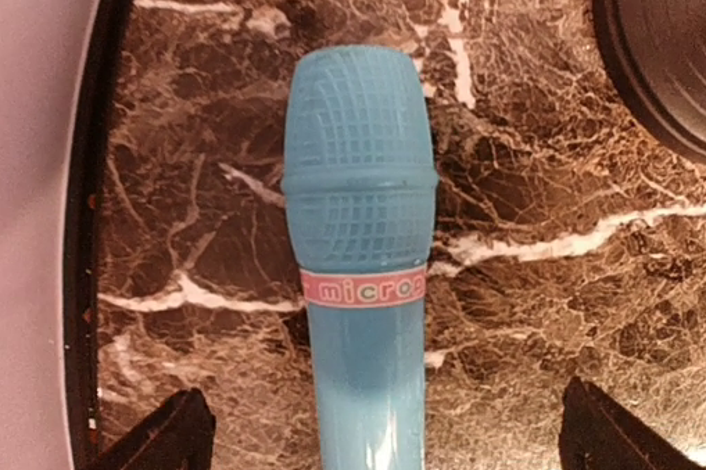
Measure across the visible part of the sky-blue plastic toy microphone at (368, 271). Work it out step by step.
Real size ~ 3.3 cm
Endpoints: (301, 271), (425, 271)
Size in pixels = 425 - 301 = 124 px
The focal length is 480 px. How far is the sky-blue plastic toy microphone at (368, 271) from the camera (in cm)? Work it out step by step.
Distance from the camera = focal length * real size / size in pixels = 480 * 3.3 / 124 = 12.8 cm
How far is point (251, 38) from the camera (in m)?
0.168
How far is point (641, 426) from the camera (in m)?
0.068
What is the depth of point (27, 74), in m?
0.164
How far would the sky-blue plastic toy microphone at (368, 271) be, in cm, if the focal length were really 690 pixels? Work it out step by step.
Distance from the camera = focal length * real size / size in pixels = 690 * 3.3 / 124 = 18.4 cm
